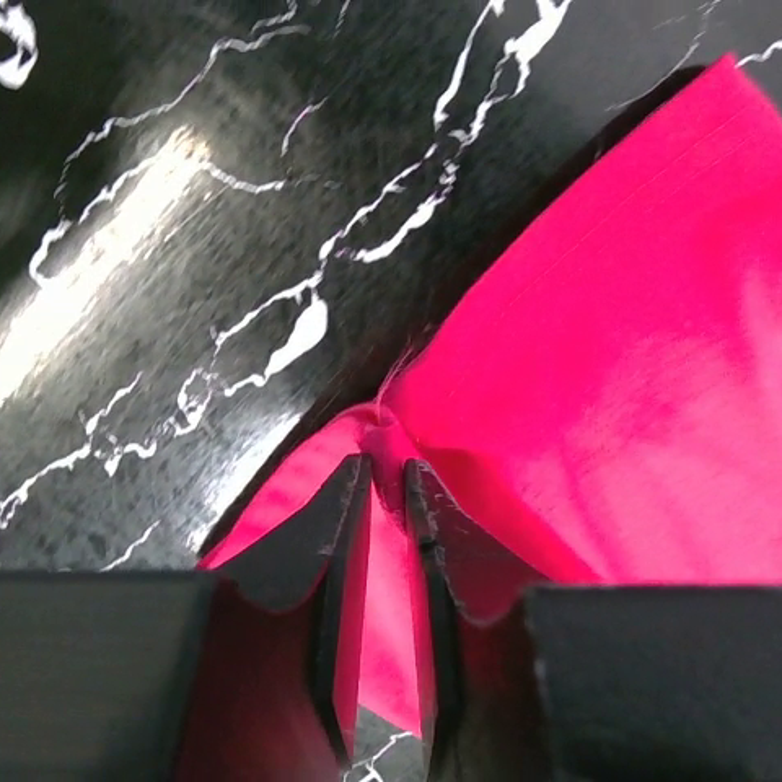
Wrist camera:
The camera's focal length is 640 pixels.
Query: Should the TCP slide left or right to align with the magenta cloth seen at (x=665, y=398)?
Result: Right
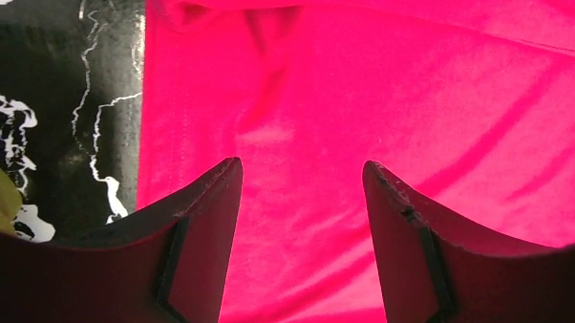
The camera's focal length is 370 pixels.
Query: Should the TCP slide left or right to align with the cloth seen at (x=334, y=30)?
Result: Right
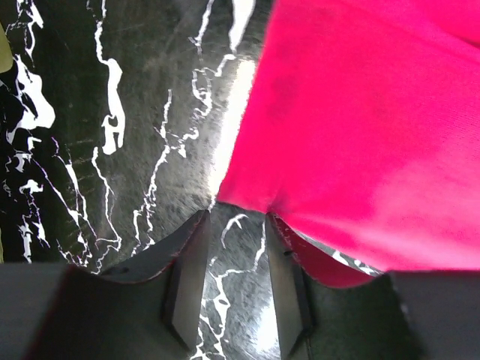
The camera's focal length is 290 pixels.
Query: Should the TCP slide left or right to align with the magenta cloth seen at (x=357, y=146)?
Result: Right
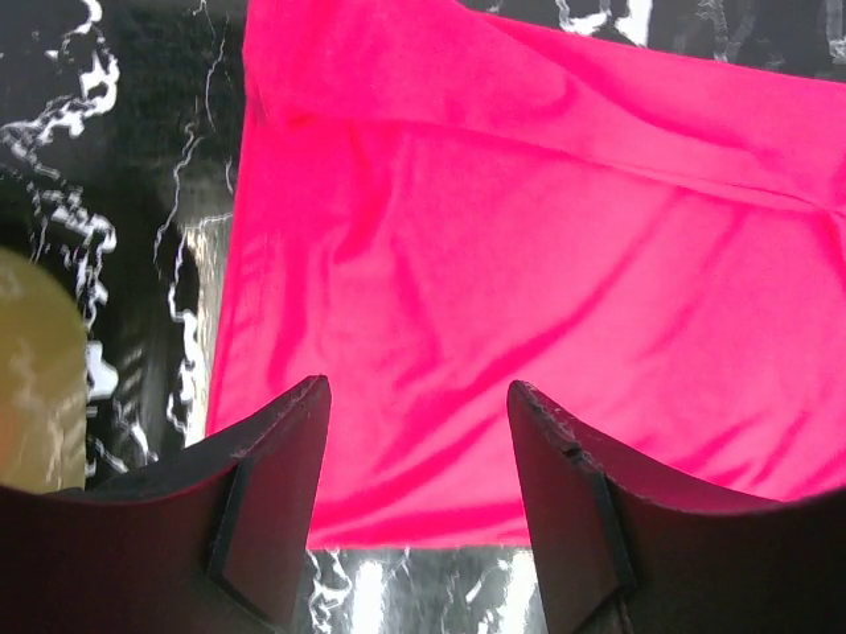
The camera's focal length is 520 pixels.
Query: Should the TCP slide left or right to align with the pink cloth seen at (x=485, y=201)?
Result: Right
